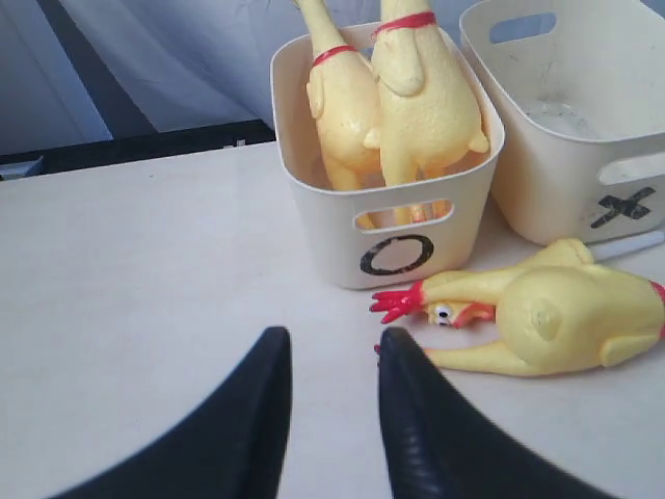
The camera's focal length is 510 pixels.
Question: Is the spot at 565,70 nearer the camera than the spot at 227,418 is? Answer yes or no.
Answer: no

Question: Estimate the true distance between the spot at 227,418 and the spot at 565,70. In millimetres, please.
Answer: 644

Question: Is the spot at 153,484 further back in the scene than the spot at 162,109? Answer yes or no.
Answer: no

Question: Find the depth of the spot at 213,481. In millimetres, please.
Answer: 61

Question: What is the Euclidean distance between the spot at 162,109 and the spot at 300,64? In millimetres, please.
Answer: 503

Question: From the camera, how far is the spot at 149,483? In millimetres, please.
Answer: 60

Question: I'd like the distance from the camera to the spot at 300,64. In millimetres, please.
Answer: 537

